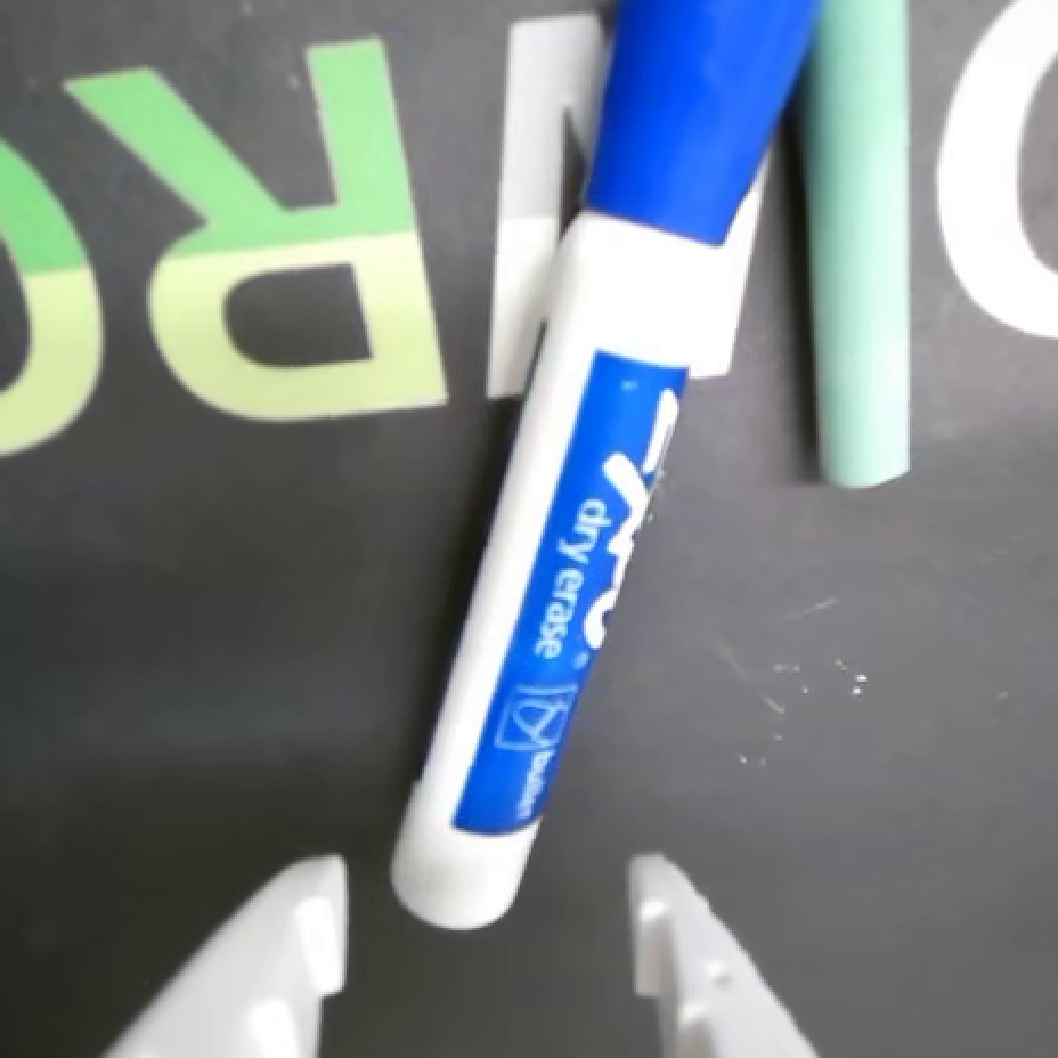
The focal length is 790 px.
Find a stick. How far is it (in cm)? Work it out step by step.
Location: (860, 215)
Endpoints: (808, 225), (908, 225)
Size in the image = 908 − 808 = 100 px
True size ≈ 1.0 cm
Depth = focal length × true size ÷ size in the image = 790 × 1.0 ÷ 100 = 7.9 cm
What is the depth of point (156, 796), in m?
0.119
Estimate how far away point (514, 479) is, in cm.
8.6
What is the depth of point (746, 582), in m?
0.107
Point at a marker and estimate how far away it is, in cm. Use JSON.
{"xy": [568, 575], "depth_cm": 8.7}
